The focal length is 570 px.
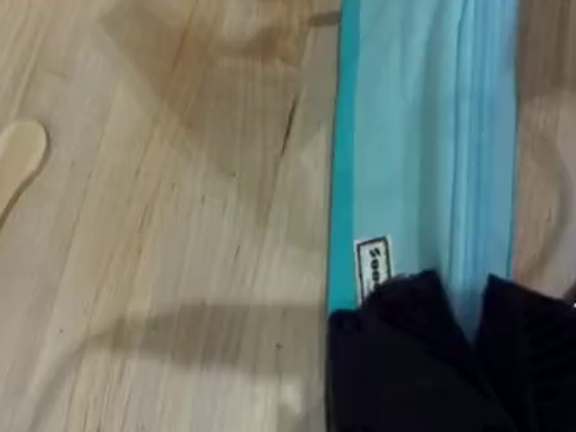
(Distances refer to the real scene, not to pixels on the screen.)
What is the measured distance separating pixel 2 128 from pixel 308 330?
187 mm

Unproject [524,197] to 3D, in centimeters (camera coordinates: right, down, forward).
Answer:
(11.8, -0.9, 28.2)

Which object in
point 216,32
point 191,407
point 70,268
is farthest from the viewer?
point 216,32

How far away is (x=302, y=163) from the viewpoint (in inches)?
11.46

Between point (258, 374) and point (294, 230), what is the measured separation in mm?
71

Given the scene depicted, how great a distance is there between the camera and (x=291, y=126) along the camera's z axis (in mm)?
297

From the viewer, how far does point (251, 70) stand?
1.006 feet

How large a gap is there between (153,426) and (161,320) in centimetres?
4.8

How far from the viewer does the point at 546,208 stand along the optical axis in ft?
0.917

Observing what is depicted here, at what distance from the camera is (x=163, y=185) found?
0.291 m

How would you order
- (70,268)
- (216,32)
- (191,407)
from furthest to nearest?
(216,32)
(70,268)
(191,407)

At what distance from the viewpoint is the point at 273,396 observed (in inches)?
10.26

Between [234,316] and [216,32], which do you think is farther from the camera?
[216,32]

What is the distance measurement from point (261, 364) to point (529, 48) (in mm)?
216

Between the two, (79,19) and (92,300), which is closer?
(92,300)

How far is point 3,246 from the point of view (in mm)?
286

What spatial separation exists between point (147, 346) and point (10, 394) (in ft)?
0.214

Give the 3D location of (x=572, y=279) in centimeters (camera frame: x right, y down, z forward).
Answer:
(13.7, 3.1, 26.9)

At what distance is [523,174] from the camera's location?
0.285 m

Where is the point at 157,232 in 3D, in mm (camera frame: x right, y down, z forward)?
(-64, 8, 285)

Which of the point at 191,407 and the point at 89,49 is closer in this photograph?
the point at 191,407

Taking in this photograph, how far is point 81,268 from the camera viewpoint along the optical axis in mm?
281

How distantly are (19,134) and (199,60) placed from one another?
97 millimetres
